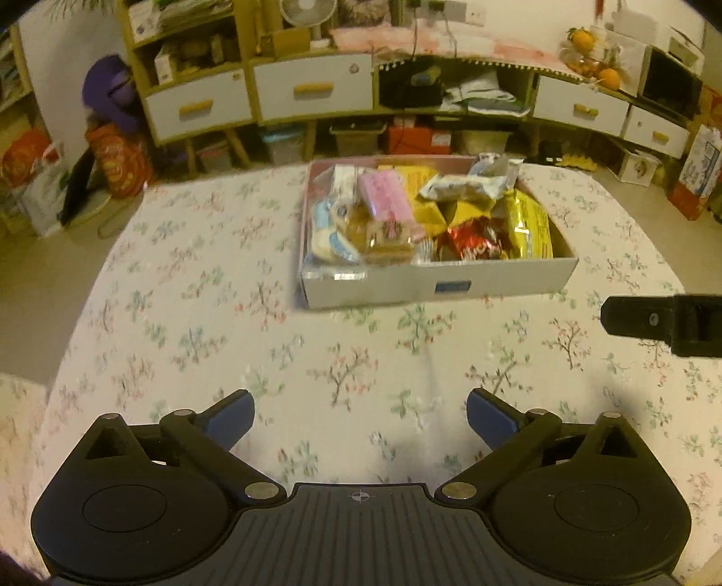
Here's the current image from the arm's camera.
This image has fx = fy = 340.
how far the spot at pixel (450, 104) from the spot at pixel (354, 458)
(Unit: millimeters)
1091 millimeters
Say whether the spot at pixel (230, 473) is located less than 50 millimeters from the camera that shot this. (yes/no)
no
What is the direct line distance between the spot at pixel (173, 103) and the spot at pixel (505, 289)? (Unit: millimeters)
1122 millimeters
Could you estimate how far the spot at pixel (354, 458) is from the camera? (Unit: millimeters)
213 millimeters
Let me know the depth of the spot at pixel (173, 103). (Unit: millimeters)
809 millimeters
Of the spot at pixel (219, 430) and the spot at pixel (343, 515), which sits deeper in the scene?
the spot at pixel (219, 430)
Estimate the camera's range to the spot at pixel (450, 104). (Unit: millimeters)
923 millimeters
